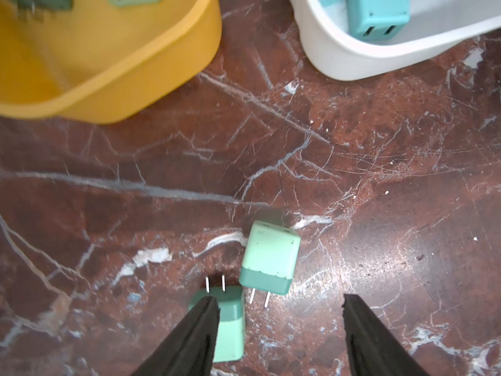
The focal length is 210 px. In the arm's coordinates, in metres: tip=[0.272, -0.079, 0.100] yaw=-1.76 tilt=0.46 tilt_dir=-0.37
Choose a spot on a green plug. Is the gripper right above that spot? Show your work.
Green plug: pixel (273, 242)
Where the gripper would land: (272, 255)
Error right in the image: about 0.001 m
Error up in the image: about 0.009 m
Image right, in the arm's axes = (cos(yaw), sin(yaw)) = (cos(-1.76), sin(-1.76)) = (-0.188, -0.982)
Image up, in the arm's axes = (-sin(yaw), cos(yaw)) = (0.982, -0.188)
Move = error right * image right + error up * image up = 0.001 * (-0.188, -0.982) + 0.009 * (0.982, -0.188) = (0.009, -0.003) m
New position = tip + move = (0.272, -0.079) + (0.009, -0.003) = (0.281, -0.082) m
Distance to move = sqrt(0.009^2 + (-0.003)^2) = 0.009 m
Lined up (within 0.02 m)? 0.009 < 0.02, so yes
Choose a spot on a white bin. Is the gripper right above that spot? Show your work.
White bin: pixel (445, 21)
Where the gripper would land: (272, 255)
Error right in the image: about 0.154 m
Error up in the image: about 0.183 m
Image right, in the arm's axes = (cos(yaw), sin(yaw)) = (cos(-1.76), sin(-1.76)) = (-0.188, -0.982)
Image up, in the arm's axes = (-sin(yaw), cos(yaw)) = (0.982, -0.188)
Move = error right * image right + error up * image up = 0.154 * (-0.188, -0.982) + 0.183 * (0.982, -0.188) = (0.151, -0.186) m
New position = tip + move = (0.272, -0.079) + (0.151, -0.186) = (0.423, -0.265) m
Distance to move = sqrt(0.151^2 + (-0.186)^2) = 0.240 m
Lined up (within 0.02 m)? 0.240 >= 0.02, so no
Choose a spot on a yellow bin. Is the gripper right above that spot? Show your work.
Yellow bin: pixel (85, 64)
Where the gripper would land: (272, 255)
Error right in the image: about -0.149 m
Error up in the image: about 0.142 m
Image right, in the arm's axes = (cos(yaw), sin(yaw)) = (cos(-1.76), sin(-1.76)) = (-0.188, -0.982)
Image up, in the arm's axes = (-sin(yaw), cos(yaw)) = (0.982, -0.188)
Move = error right * image right + error up * image up = -0.149 * (-0.188, -0.982) + 0.142 * (0.982, -0.188) = (0.167, 0.120) m
New position = tip + move = (0.272, -0.079) + (0.167, 0.120) = (0.439, 0.041) m
Distance to move = sqrt(0.167^2 + 0.120^2) = 0.206 m
Lined up (within 0.02 m)? 0.206 >= 0.02, so no
